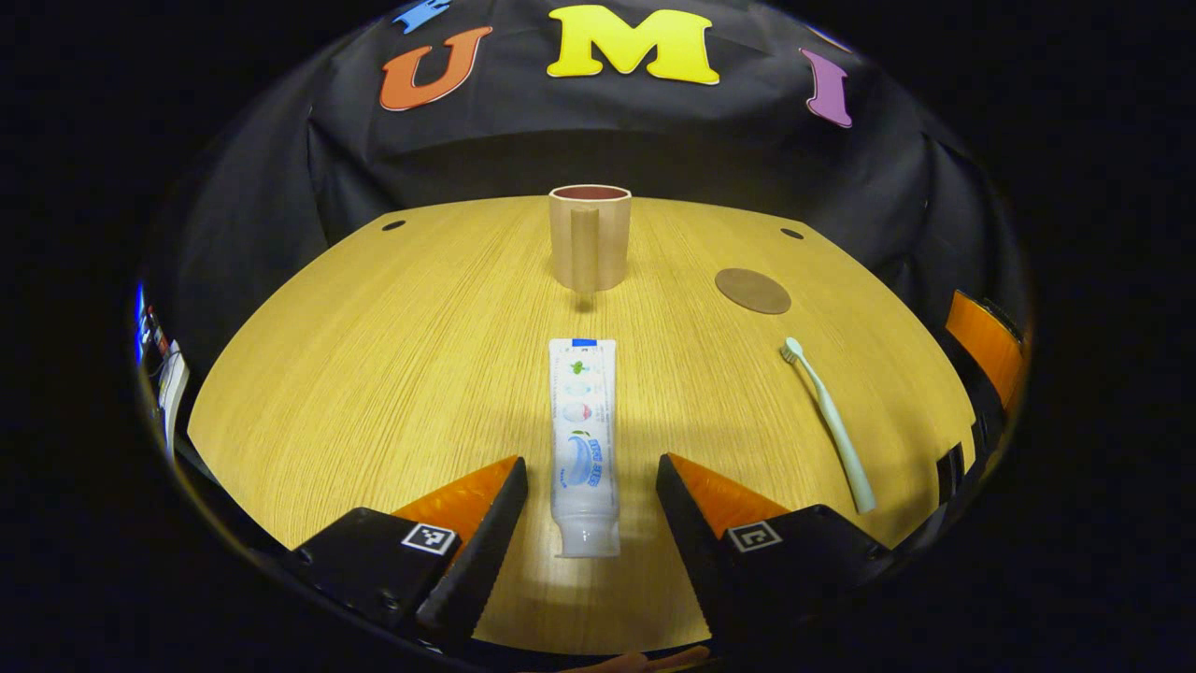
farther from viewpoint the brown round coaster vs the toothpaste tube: The brown round coaster.
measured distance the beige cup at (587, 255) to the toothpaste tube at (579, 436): 15.6 cm.
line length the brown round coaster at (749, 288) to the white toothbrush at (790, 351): 11.3 cm.
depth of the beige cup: 23.0 cm.
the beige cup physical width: 6.8 cm.
